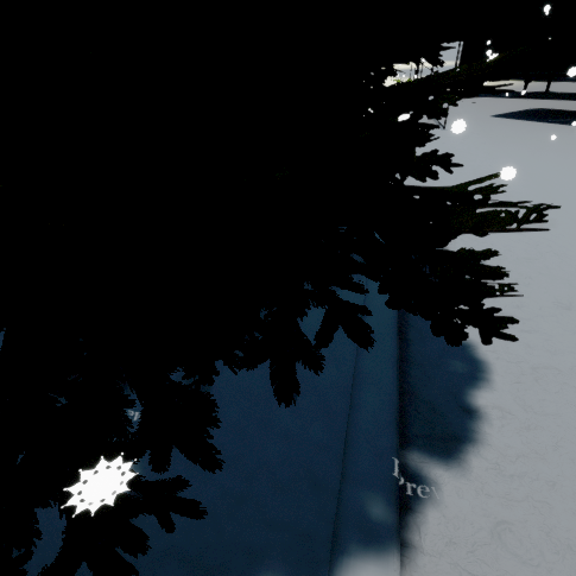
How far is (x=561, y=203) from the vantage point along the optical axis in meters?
7.62

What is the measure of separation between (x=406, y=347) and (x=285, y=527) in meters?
2.25

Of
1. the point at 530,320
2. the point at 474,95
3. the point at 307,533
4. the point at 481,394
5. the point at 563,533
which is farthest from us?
the point at 530,320

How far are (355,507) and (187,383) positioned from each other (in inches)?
68.6

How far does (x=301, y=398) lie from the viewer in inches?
126

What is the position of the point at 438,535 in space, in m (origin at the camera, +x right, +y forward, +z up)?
(0.93, 2.40, -1.56)

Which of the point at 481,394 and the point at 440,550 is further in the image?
the point at 481,394

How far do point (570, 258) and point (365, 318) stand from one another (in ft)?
11.6

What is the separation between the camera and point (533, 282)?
504cm

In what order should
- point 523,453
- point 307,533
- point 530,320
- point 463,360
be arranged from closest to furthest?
point 307,533 → point 523,453 → point 463,360 → point 530,320

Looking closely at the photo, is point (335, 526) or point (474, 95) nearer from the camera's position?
point (474, 95)

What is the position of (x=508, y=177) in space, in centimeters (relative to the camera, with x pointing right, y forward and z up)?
(241, 454, 120)

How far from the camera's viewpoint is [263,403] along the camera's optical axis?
10.3ft

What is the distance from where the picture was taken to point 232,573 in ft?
6.75

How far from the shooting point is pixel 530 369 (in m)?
3.68

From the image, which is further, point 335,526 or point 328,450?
point 328,450

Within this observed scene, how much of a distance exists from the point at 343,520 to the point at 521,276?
13.7 ft

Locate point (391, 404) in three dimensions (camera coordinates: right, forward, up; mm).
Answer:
(805, 3087, -950)

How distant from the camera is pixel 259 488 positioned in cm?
249

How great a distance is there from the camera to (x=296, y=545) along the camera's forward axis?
7.20ft

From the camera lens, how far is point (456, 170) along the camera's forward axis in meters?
9.43

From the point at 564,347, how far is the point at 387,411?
84.5 inches

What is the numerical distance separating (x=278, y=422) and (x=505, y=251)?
4515 mm
